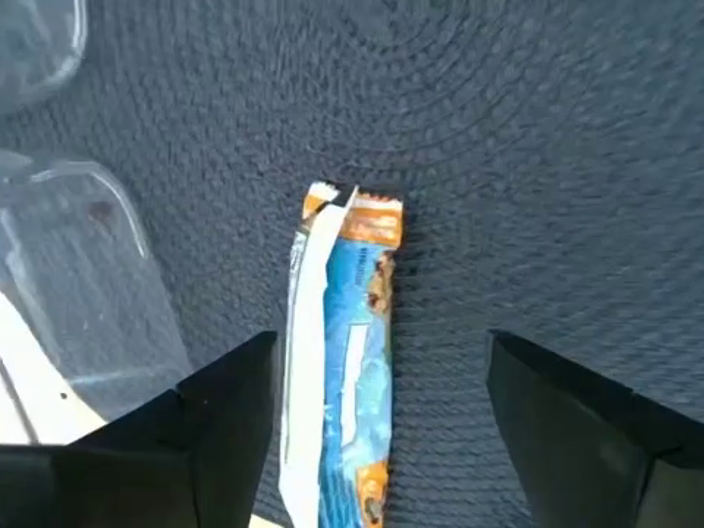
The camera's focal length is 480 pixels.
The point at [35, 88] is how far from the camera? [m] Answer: Around 0.164 m.
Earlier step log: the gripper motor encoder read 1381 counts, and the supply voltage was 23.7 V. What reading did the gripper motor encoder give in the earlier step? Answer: The gripper motor encoder read 1381 counts.
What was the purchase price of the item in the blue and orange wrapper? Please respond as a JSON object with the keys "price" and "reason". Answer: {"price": null, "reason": "The price cannot be determined from the photo."}
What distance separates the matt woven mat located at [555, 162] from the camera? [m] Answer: Around 0.136 m.
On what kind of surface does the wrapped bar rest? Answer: On a dark, textured surface.
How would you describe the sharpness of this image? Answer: Somewhat soft and blurry.
